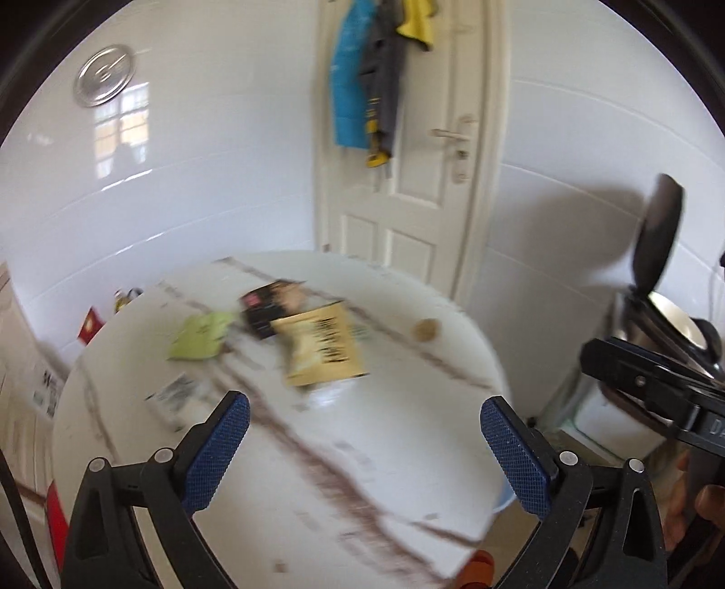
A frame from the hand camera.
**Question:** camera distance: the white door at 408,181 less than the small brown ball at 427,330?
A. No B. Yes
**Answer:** A. No

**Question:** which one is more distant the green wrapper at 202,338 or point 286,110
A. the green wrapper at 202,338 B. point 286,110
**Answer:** B. point 286,110

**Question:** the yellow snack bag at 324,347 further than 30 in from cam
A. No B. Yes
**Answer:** A. No

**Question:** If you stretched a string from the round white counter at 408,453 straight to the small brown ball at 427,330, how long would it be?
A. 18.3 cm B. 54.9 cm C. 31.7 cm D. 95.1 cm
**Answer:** A. 18.3 cm

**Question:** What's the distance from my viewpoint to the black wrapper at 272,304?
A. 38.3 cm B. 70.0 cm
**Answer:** A. 38.3 cm

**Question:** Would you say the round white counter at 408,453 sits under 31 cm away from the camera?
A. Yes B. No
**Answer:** A. Yes

